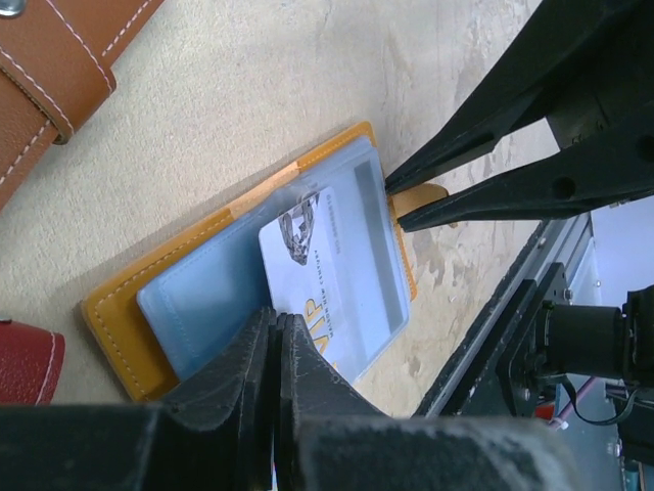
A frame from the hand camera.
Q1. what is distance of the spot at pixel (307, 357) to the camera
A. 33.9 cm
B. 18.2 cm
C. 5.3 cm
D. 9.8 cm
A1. D.

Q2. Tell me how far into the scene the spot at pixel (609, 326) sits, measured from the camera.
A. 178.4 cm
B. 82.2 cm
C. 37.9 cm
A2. C.

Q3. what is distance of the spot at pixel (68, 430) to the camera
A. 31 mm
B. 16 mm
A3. A.

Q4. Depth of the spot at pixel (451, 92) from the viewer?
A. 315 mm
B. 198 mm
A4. A.

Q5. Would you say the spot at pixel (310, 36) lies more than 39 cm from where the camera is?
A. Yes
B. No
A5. B.

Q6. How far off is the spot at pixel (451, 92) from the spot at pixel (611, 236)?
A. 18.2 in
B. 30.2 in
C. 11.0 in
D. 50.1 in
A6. A.

